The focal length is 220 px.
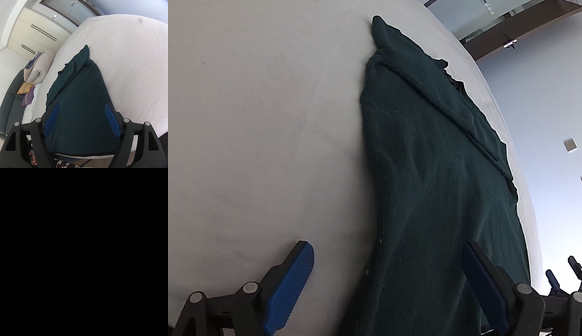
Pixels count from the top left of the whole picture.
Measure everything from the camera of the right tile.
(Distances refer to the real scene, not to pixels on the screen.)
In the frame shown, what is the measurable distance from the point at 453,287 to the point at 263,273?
0.149 meters

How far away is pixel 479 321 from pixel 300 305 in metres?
0.166

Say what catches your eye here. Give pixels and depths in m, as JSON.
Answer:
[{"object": "bare white bed", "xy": [228, 98], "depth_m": 0.103}, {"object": "dark green garment", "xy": [433, 194], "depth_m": 0.192}]

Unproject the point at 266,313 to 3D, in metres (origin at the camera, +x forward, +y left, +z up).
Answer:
(0.053, 0.037, -0.047)

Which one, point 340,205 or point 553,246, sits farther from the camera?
point 553,246

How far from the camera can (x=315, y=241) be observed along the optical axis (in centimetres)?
11.0

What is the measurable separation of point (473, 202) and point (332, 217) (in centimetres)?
18.7

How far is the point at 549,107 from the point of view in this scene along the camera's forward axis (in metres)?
1.233

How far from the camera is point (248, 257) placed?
0.082 meters

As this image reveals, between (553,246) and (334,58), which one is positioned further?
(553,246)

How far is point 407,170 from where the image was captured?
0.177m

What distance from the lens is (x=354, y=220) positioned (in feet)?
0.438

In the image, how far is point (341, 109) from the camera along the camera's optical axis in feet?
0.549

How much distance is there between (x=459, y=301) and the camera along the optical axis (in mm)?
152

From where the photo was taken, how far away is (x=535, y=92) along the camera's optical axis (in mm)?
1370

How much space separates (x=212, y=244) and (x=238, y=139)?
0.057 metres

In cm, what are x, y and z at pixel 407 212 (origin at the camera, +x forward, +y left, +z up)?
(15.7, -2.4, -3.3)

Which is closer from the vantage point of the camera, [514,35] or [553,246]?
[553,246]
